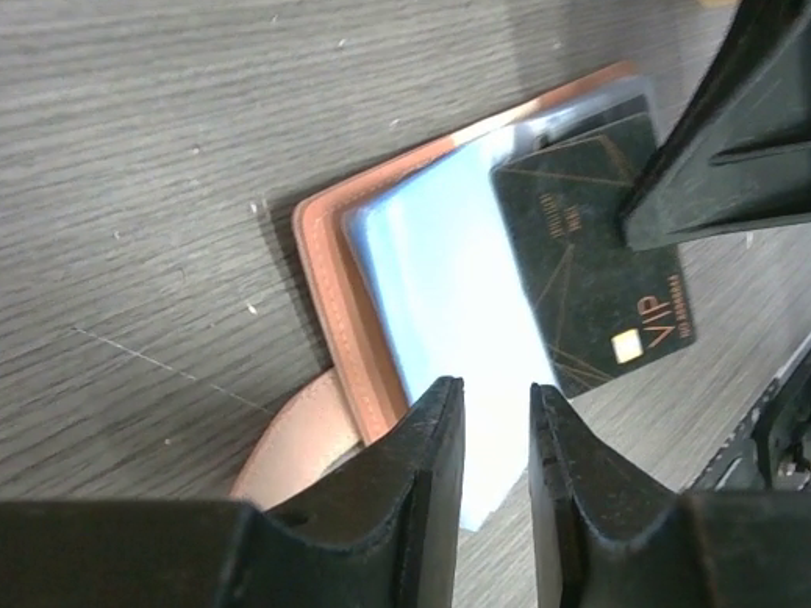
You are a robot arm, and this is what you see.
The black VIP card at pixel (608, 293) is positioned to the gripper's right.
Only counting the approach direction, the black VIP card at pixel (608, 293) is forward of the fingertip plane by 65 mm.
